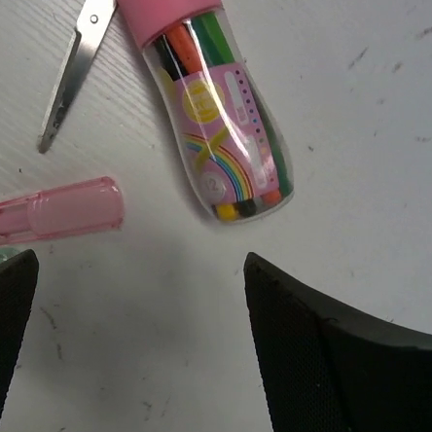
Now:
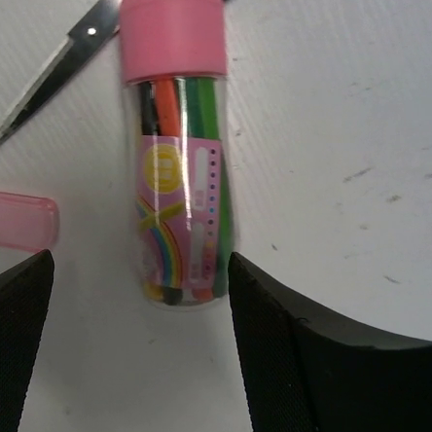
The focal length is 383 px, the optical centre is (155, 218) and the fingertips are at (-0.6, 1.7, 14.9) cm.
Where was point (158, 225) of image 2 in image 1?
[215, 152]
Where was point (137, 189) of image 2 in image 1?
[183, 131]
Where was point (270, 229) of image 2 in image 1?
[301, 133]
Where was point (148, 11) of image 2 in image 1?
out of view
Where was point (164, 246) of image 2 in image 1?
[227, 166]
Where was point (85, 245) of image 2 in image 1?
[151, 206]
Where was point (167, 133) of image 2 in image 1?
[193, 71]
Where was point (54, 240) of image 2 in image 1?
[124, 211]
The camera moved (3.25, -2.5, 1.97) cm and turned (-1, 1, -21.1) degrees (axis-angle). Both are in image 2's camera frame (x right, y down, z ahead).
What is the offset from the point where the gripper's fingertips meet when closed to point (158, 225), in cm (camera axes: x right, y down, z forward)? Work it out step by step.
In image 1: (215, 152)
Lens distortion: small
Corrected for the turn = (215, 152) rotated by (1, -1, 21.1) degrees = (229, 170)
Shift in x = 229 - 158 = 71 px
Pixels from centre = 229 - 155 = 74 px
Depth = (focal length * move right - pixels from centre * move ahead) / shift = (383 * 3.25 - 74 * 1.97) / 71 = (1244.75 - 145.78) / 71 = 1098.97 / 71 = 15.5 cm
Right of the camera = (x - centre x) * depth / focal length = (158 - 155) * 15.5 / 383 = 0.1 cm
Down from the camera = (y - centre y) * depth / focal length = (225 - 218) * 15.5 / 383 = 0.3 cm
From the fingertips = (right, down, depth) - fingertips = (0.1, 0.3, 15.5) - (-0.6, 1.7, 14.9) = (0.7, -1.4, 0.6) cm
Would closing now pinch that exact spot? maybe
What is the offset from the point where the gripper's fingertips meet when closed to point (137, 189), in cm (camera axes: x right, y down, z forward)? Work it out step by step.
In image 1: (183, 131)
Lens distortion: small
Corrected for the turn = (183, 131) rotated by (1, -1, 21.1) degrees = (207, 139)
Shift in x = 207 - 137 = 70 px
Pixels from centre = 207 - 155 = 52 px
Depth = (focal length * move right - pixels from centre * move ahead) / shift = (383 * 3.25 - 52 * 1.97) / 70 = (1244.75 - 102.44) / 70 = 1142.31 / 70 = 16.3 cm
Right of the camera = (x - centre x) * depth / focal length = (137 - 155) * 16.3 / 383 = -0.8 cm
Down from the camera = (y - centre y) * depth / focal length = (189 - 218) * 16.3 / 383 = -1.2 cm
From the fingertips = (right, down, depth) - fingertips = (-0.8, -1.2, 16.3) - (-0.6, 1.7, 14.9) = (-0.2, -2.9, 1.4) cm
Would closing now pinch that exact spot? no
